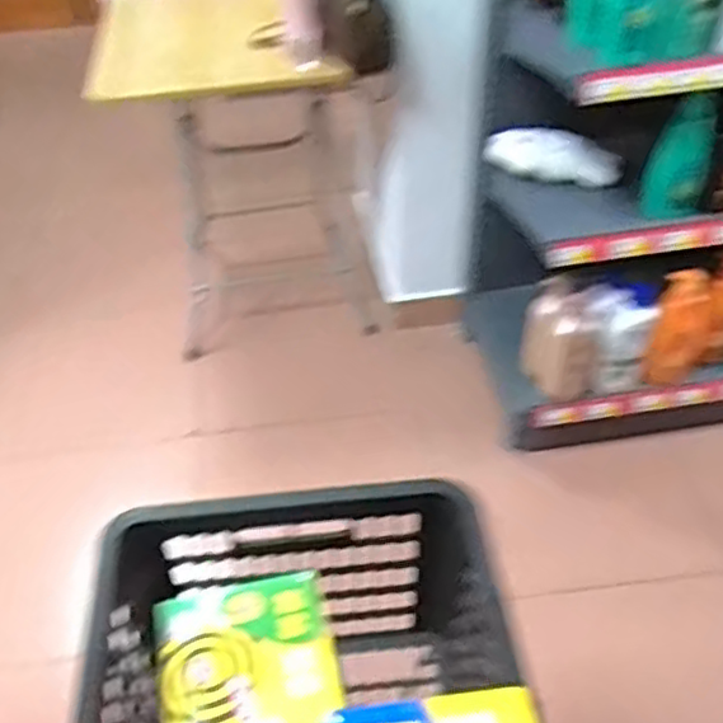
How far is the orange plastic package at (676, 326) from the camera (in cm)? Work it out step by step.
Opposite edges: (700, 269), (664, 385)
Actual size: about 23.5 cm
Apparent size = sqrt((700 - 664)^2 + (385 - 269)^2) = 121 px
Focal length: about 780 px
Distance from the camera = focal length * actual size / apparent size = 780 * 23.5 / 121 = 151.5 cm
